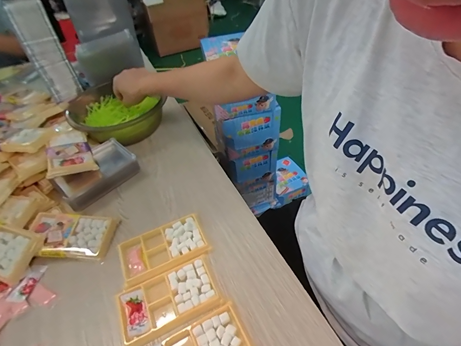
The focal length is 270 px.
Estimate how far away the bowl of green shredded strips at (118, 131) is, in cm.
64.2
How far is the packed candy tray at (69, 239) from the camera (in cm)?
43.6
